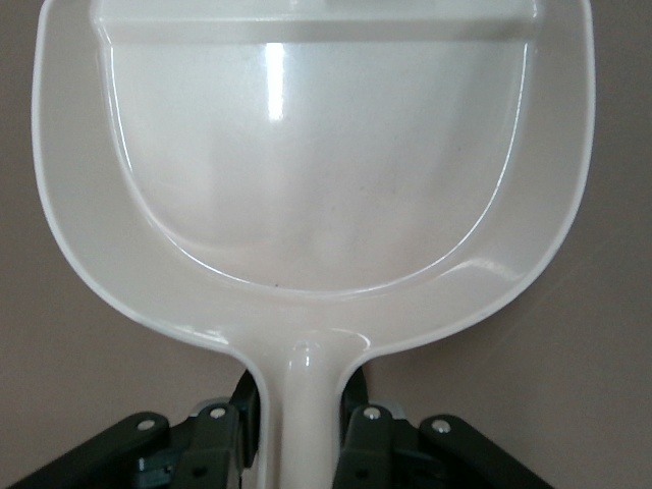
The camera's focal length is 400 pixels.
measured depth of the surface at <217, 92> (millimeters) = 191
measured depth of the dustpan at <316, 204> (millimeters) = 191
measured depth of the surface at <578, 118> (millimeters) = 174
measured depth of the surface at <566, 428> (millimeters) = 195
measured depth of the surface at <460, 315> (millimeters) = 144
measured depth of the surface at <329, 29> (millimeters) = 187
